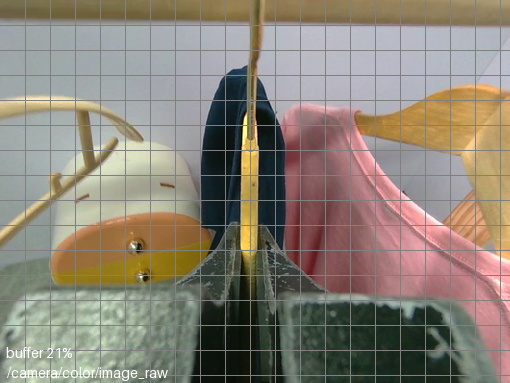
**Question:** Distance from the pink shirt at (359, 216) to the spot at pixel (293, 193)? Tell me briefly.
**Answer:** About 144 mm.

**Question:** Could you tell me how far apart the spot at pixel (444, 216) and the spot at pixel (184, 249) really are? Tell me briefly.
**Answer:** It comes to 645 mm.

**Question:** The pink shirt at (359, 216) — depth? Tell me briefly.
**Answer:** 297 mm from the camera.

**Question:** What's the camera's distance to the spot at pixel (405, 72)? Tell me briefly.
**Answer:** Close to 578 mm.

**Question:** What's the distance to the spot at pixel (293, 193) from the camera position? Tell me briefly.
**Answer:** That's 432 mm.

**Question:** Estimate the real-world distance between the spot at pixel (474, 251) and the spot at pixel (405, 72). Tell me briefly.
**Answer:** Somewhere around 490 mm.

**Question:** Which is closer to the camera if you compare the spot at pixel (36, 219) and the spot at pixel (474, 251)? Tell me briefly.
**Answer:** The spot at pixel (474, 251) is the nearer one.

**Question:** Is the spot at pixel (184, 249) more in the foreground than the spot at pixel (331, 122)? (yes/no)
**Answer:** no

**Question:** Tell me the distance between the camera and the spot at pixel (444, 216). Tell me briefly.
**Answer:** It's 763 mm away.

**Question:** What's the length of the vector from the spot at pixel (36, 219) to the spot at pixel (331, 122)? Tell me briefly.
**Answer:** Close to 528 mm.

